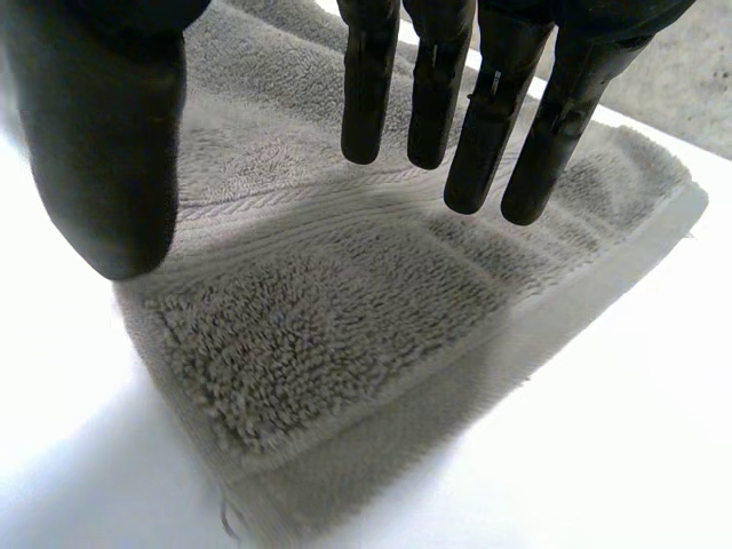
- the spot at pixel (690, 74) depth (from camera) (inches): 20.8
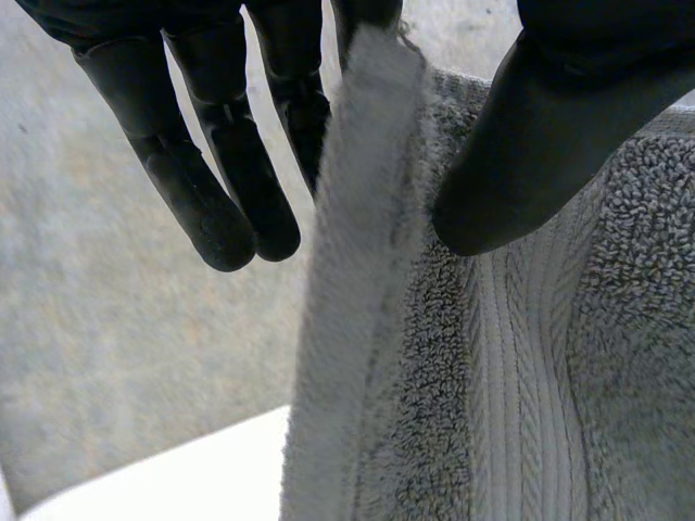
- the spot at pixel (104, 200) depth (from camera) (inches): 22.9
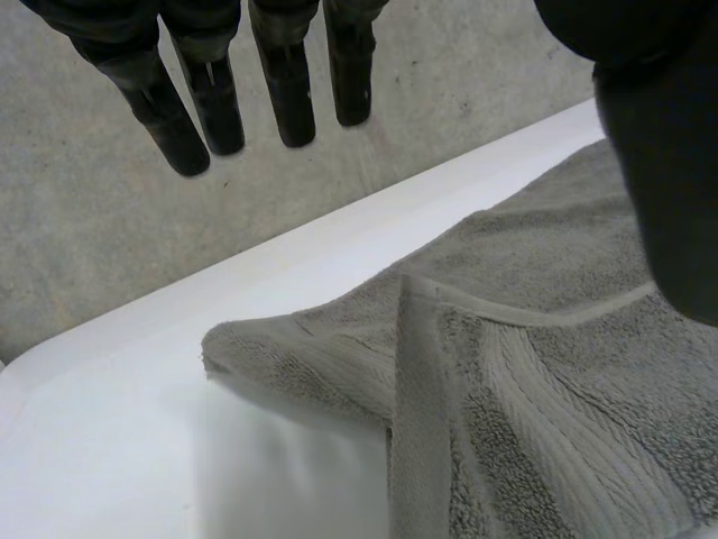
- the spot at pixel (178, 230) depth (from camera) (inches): 24.4
